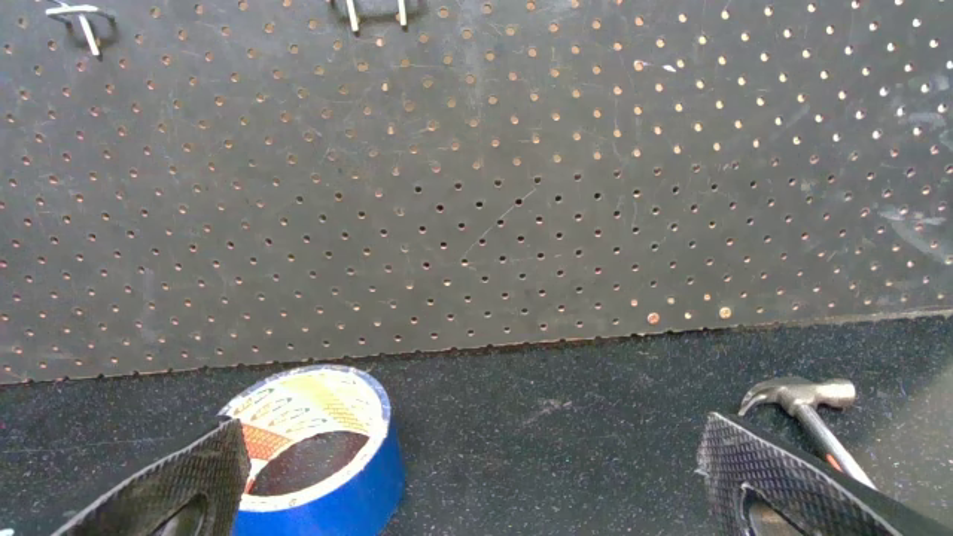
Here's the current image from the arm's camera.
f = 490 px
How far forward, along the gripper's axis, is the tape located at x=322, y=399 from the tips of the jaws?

Roughly 5.2 inches.

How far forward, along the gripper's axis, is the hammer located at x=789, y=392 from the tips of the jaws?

Roughly 5.6 inches.

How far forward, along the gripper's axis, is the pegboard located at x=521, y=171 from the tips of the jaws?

Roughly 9.1 inches.

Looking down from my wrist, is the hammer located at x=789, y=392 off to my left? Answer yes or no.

no

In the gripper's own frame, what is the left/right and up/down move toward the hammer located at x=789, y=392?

It's 7.0 inches right and 4.7 inches down.

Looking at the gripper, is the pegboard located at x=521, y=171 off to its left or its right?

Confirmed: right.

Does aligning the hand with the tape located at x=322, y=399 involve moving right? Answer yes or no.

no

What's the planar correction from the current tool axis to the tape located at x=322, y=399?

The gripper should go 3.5 inches left and 4.7 inches down.

